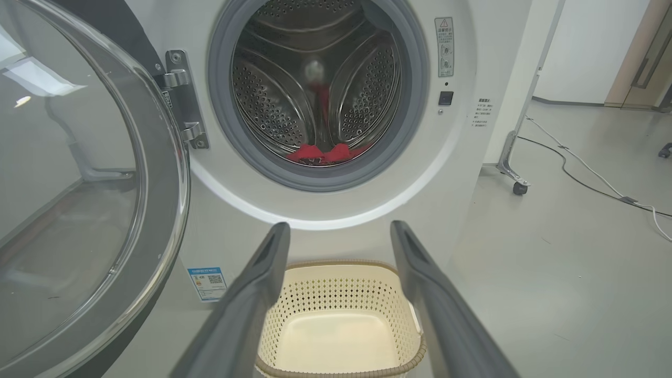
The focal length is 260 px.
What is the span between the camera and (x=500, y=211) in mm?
1067

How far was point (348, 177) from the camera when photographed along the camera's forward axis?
17.67 inches

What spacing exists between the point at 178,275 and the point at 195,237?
16.2 centimetres

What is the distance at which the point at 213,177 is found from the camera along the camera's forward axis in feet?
1.359

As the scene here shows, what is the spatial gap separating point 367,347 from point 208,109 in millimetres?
509

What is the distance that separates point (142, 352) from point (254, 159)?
396 millimetres

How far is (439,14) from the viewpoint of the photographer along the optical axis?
0.327 metres

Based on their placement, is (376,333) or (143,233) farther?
(376,333)

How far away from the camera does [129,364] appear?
1.353ft

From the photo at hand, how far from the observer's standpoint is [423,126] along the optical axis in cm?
41.2

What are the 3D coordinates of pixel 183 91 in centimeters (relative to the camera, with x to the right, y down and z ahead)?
(-20.9, -14.7, 33.9)

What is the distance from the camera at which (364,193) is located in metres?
0.465

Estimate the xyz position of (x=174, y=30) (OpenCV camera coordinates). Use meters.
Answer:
(-0.201, -0.209, 0.304)

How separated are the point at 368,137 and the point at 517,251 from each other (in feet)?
2.498

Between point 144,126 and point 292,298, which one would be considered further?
point 292,298

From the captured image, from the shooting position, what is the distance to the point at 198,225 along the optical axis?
0.462m

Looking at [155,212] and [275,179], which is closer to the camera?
[155,212]
